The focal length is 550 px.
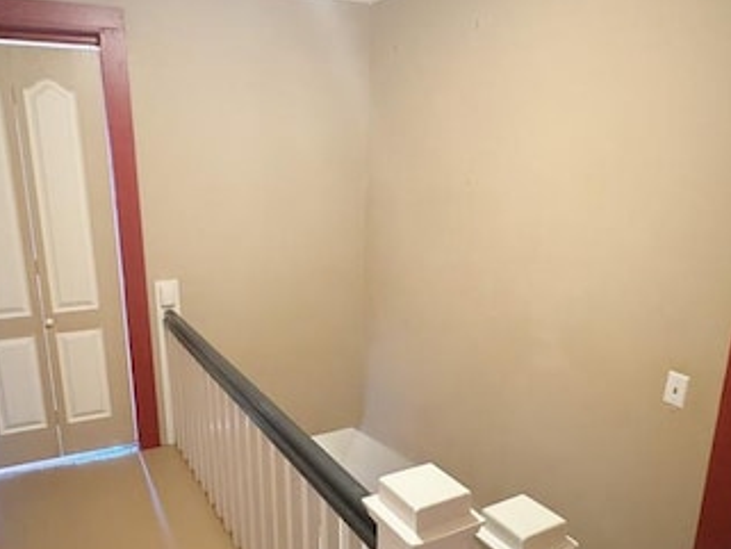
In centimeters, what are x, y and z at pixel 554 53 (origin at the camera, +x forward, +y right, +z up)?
(212, 67, 79)

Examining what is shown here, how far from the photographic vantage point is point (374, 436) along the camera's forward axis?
3358 mm

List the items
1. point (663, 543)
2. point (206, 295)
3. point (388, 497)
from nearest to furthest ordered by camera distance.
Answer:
1. point (388, 497)
2. point (663, 543)
3. point (206, 295)

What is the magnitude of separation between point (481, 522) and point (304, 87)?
95.8 inches

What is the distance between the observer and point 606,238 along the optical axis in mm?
1982

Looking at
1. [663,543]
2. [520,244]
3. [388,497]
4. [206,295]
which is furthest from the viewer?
[206,295]

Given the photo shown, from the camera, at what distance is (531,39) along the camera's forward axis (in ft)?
7.22

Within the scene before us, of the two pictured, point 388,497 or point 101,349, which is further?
point 101,349

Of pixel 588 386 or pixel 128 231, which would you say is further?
pixel 128 231

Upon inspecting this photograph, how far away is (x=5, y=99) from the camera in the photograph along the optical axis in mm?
2361

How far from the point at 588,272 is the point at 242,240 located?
1658 mm

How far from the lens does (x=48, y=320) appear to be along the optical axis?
8.40 ft

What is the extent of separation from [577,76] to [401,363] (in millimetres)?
1672

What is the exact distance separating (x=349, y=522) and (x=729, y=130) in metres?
1.49

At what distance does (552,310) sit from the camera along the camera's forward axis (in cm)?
219

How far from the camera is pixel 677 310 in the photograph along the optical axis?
70.5 inches

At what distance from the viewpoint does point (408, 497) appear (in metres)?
0.89

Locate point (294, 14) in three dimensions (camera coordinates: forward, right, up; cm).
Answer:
(283, -37, 127)

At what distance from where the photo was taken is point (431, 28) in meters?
2.67

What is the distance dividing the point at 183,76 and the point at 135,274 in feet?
3.12

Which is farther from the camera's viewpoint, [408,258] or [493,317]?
[408,258]

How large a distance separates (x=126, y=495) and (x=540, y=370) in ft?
6.12

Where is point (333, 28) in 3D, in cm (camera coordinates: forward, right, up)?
(294, -18, 125)
